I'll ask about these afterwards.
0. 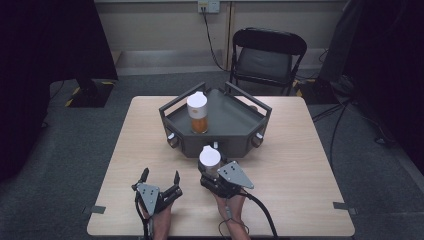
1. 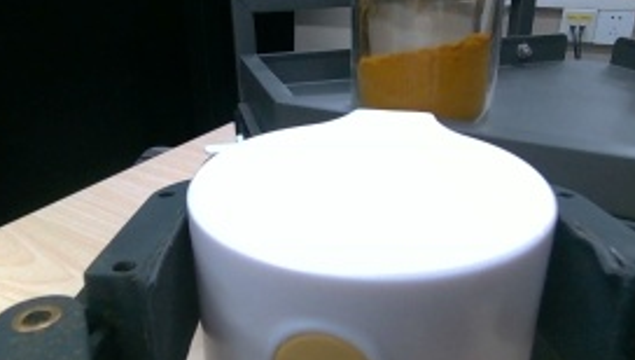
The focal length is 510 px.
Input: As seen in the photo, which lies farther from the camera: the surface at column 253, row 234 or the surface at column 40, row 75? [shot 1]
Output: The surface at column 40, row 75
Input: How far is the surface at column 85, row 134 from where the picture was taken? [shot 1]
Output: 150.2 cm
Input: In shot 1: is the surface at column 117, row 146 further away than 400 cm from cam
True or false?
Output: False
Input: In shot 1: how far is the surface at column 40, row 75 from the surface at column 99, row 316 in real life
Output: 148.0 cm
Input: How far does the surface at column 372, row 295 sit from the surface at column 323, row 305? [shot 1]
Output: 0.6 cm
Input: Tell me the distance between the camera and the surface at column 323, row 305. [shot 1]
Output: 6.5 cm
